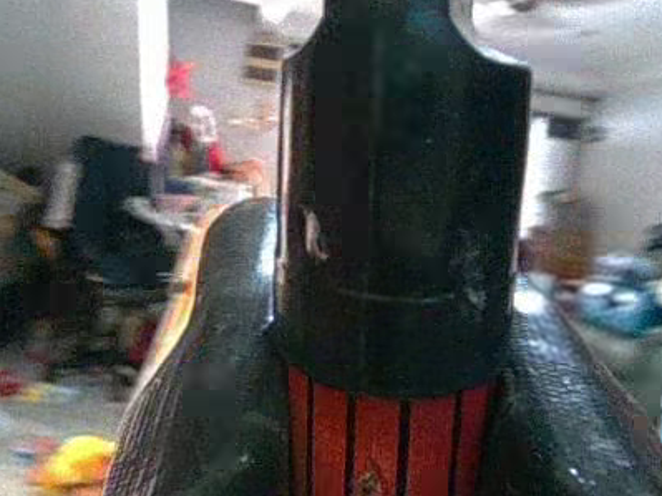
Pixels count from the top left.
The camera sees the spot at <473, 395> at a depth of 6.2 cm.
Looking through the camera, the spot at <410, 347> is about 5.9 cm away.
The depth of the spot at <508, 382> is 6.3 cm.
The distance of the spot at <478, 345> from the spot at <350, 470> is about 1.7 cm.
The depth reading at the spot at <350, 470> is 6.4 cm.
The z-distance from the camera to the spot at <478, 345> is 6.1 cm.
